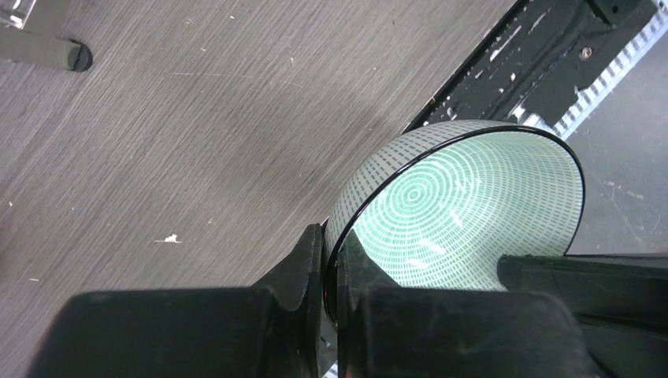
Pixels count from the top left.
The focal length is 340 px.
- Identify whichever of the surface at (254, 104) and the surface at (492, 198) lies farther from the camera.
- The surface at (254, 104) is deeper.
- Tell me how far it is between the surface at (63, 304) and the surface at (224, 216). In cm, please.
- It's about 16.6 centimeters.
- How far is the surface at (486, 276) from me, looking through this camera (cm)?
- 16.8 centimeters.
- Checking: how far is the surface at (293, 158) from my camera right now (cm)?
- Roughly 30.6 centimeters from the viewpoint.
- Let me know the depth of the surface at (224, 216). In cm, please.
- 30.9 centimeters.
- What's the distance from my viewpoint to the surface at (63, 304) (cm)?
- I'd say 30.5 centimeters.
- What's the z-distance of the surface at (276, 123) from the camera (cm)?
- About 29.6 centimeters from the camera.
